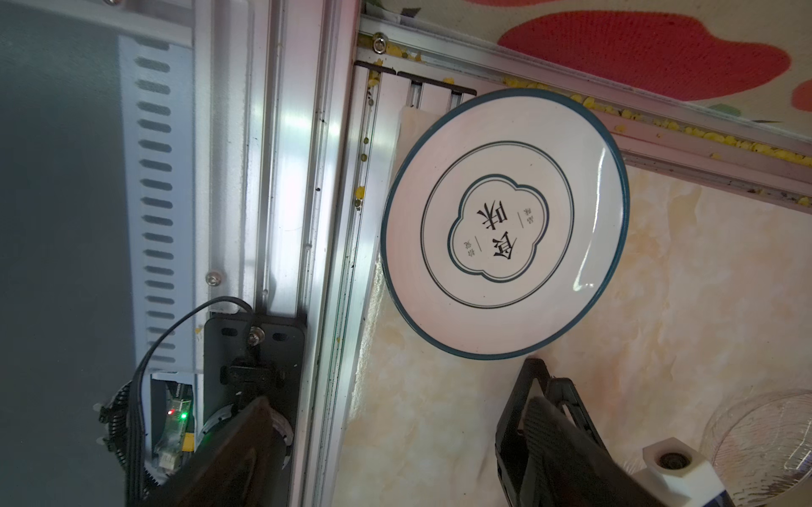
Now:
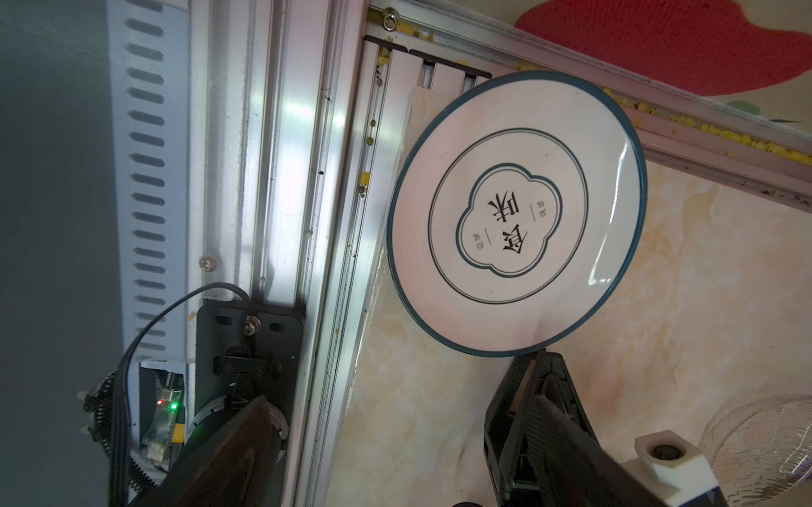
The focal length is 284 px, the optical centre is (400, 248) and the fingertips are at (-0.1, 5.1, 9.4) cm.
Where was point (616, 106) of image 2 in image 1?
[594, 117]
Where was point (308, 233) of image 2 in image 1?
[307, 246]
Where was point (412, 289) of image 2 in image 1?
[408, 296]
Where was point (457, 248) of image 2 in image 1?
[449, 256]
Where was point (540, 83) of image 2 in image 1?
[520, 99]
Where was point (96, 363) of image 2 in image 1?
[108, 377]
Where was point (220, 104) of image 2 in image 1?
[222, 131]
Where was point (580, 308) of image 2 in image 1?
[571, 311]
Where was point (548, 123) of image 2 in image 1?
[531, 135]
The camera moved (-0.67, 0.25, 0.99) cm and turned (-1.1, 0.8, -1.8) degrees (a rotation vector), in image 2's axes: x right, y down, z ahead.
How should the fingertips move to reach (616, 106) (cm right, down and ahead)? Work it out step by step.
Same point in image 1: (594, 117)
Lens distortion: small
With the camera's turn undone = (594, 117) rotated by (1.1, -0.8, 1.8) degrees = (594, 118)
Shift in x = 594 − 616 = -22 px
Pixels from centre = 594 − 400 = 194 px
Depth = (focal length × move right − pixels from centre × move ahead) / shift = (284 × (-0.67) − 194 × 0.99) / (-22) = (-190.28 − 192.06) / (-22) = -382.34 / (-22) = 17.4 cm
Right of the camera ≈ 13.3 cm
Down from the camera ≈ -8.2 cm
From the fingertips = (right, down, depth) − fingertips = (13.3, -8.2, 17.4) − (-0.1, 5.1, 9.4) = (13.4, -13.3, 8.0) cm
Between the fingers? no
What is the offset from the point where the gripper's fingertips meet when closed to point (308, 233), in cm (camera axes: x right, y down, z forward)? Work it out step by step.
Same point in image 1: (307, 246)
Lens distortion: small
With the camera's turn undone = (307, 246) rotated by (1.1, -0.8, 1.8) degrees = (303, 238)
Shift in x = 303 − 308 = -5 px, too small to triangulate
Estimated depth ≈ 19.4 cm
Right of the camera = (x − centre x) × depth / focal length = (308 − 400) × 19.4 / 284 = -6.3 cm
Down from the camera = (y − centre y) × depth / focal length = (233 − 248) × 19.4 / 284 = -1.0 cm
From the fingertips = (right, down, depth) − fingertips = (-6.3, -1.0, 19.4) − (-0.1, 5.1, 9.4) = (-6.2, -6.1, 10.0) cm
Between the fingers? no
